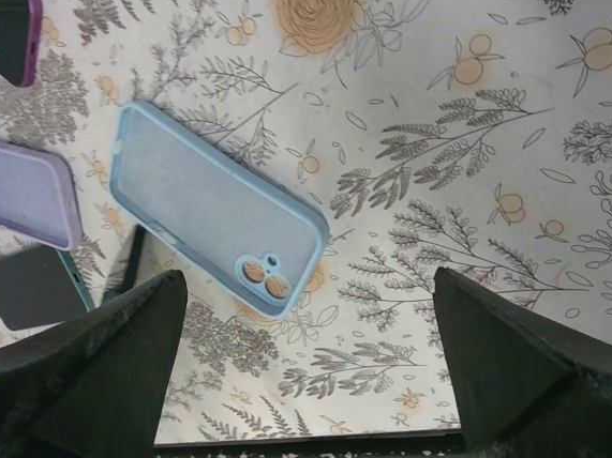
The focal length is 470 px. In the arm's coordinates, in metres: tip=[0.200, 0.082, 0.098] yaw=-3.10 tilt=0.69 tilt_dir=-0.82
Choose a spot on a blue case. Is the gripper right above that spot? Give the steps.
Blue case: at (244, 231)
Where the gripper would land: (401, 198)
Gap right in the picture ≈ -0.095 m
Gap up in the picture ≈ -0.035 m
Picture right, in the arm's axes = (cos(yaw), sin(yaw)) = (cos(-3.10), sin(-3.10)) = (-0.999, -0.042)
Picture up, in the arm's axes = (-sin(yaw), cos(yaw)) = (0.042, -0.999)
Move = gap right × picture right + gap up × picture up = -0.095 × (-0.999, -0.042) + (-0.035) × (0.042, -0.999) = (0.093, 0.039) m
New position = tip + move = (0.200, 0.082) + (0.093, 0.039) = (0.293, 0.121) m
Length of the move = √(0.093² + 0.039²) = 0.101 m
Lined up (within 0.02 m)? 0.101 ≥ 0.02, so no
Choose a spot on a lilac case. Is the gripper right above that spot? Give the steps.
Lilac case: at (11, 180)
Where the gripper would land: (401, 198)
Gap right in the picture ≈ -0.322 m
Gap up in the picture ≈ -0.031 m (measured in the arm's xy plane; from this camera angle, the point appears above the landing spot)
Picture right, in the arm's axes = (cos(yaw), sin(yaw)) = (cos(-3.10), sin(-3.10)) = (-0.999, -0.042)
Picture up, in the arm's axes = (-sin(yaw), cos(yaw)) = (0.042, -0.999)
Move = gap right × picture right + gap up × picture up = -0.322 × (-0.999, -0.042) + (-0.031) × (0.042, -0.999) = (0.320, 0.044) m
New position = tip + move = (0.200, 0.082) + (0.320, 0.044) = (0.520, 0.126) m
Length of the move = √(0.320² + 0.044²) = 0.323 m
Lined up (within 0.02 m)? 0.323 ≥ 0.02, so no
